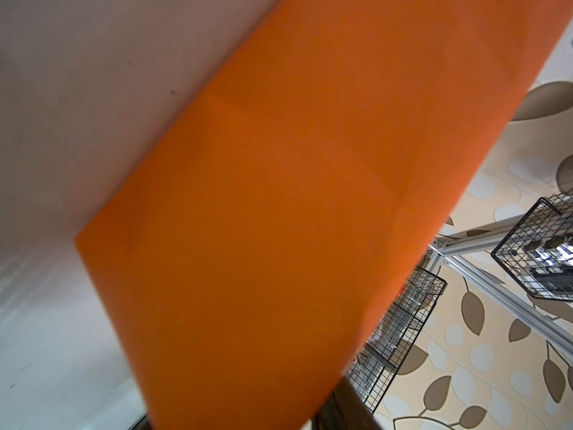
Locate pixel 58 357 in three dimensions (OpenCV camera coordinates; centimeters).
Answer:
(-9.9, 5.8, 9.4)

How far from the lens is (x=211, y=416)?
2.39 inches

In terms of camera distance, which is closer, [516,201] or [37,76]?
[37,76]

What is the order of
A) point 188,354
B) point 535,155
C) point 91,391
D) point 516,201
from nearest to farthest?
point 188,354
point 91,391
point 535,155
point 516,201

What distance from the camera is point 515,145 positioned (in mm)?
453

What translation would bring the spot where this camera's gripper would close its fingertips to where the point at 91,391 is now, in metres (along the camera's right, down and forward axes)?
(-0.117, 0.056, 0.050)

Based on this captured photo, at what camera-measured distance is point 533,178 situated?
480mm

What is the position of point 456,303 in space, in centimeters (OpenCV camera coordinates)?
(52.7, 25.9, 79.8)

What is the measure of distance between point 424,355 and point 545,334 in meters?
0.364

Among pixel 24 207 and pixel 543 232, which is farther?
pixel 543 232

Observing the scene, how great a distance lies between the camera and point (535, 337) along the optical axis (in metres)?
0.796

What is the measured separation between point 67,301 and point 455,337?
0.963 metres

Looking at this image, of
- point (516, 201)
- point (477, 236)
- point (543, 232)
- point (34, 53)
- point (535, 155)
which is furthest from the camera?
point (477, 236)

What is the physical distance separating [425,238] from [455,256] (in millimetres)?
867

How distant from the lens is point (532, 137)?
0.428 meters

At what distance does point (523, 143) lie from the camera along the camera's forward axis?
17.42 inches

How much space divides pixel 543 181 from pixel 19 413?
70.1 cm

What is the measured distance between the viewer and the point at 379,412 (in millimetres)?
703

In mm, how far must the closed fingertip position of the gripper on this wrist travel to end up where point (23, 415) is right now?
114

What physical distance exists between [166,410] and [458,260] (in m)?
0.933

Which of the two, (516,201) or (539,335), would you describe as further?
(539,335)

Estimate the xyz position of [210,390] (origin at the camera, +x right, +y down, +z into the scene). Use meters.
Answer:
(-0.020, 0.044, 0.062)

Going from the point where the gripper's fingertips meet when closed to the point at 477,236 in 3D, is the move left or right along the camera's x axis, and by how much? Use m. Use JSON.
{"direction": "right", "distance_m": 0.509}

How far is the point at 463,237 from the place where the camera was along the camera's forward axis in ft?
2.382

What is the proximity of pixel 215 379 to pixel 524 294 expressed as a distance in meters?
1.000

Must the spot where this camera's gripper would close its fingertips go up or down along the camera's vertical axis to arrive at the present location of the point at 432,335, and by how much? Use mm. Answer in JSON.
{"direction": "down", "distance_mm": 290}

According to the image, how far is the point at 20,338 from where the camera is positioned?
0.070 meters
